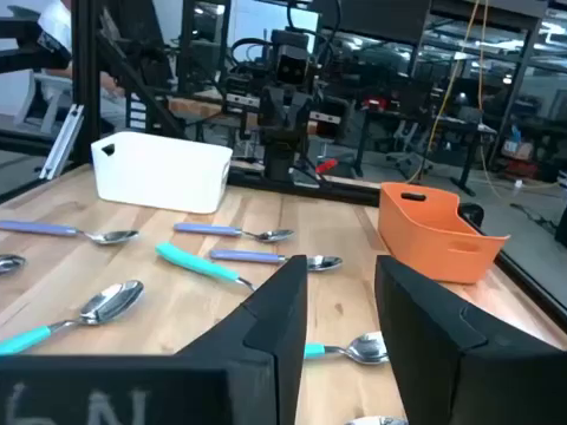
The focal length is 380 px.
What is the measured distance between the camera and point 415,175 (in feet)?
12.17

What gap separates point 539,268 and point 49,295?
2.77 m

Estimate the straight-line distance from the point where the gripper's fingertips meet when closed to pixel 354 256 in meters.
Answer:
0.40

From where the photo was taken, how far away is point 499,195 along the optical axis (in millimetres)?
3677

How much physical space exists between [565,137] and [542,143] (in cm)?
23.6

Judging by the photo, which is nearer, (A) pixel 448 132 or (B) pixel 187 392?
(B) pixel 187 392

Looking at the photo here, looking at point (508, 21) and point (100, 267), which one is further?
point (508, 21)

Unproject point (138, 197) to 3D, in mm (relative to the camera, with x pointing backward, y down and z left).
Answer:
(-579, -22, 210)

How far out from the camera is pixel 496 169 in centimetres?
398.6

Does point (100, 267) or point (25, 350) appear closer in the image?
point (25, 350)

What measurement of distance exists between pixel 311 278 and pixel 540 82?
4345 mm

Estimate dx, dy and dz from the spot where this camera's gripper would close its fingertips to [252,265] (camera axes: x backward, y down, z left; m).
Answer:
(-0.339, 0.043, 0.054)

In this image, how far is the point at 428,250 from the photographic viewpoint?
495 millimetres

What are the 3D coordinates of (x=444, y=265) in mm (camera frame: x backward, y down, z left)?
(-499, 70, -216)

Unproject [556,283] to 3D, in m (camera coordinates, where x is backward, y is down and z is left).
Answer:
(-2.193, 0.434, -1.657)

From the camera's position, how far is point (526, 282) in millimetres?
493

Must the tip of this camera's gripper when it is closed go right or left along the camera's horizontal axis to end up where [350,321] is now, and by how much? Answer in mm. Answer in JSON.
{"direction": "right", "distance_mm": 47}

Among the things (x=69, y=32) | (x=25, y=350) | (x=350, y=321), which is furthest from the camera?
(x=69, y=32)

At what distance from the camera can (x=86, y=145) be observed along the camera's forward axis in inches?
28.62

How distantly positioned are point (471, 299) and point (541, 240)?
2.94 meters

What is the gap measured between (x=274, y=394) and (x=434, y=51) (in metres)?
4.11

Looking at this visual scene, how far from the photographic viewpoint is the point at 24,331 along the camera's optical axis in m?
0.31

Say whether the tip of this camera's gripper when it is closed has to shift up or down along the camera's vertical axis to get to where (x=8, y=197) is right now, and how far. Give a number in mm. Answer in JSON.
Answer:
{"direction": "up", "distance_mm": 37}

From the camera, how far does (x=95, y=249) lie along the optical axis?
43.4 cm

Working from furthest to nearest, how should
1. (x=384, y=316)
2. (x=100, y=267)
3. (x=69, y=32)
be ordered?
1. (x=69, y=32)
2. (x=100, y=267)
3. (x=384, y=316)

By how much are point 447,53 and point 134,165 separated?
148.78 inches

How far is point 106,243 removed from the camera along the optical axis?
1.474ft
